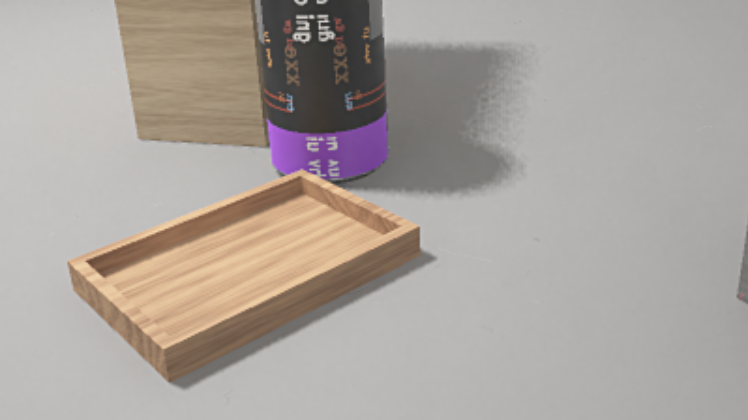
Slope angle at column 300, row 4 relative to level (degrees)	90 degrees
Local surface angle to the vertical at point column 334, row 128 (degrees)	0 degrees
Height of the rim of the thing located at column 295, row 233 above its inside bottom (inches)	0.4 inches
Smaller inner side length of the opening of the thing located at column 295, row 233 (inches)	3.0 inches
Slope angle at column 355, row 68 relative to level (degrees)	90 degrees
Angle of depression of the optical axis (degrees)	28 degrees
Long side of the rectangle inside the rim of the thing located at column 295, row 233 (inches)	4.6 inches
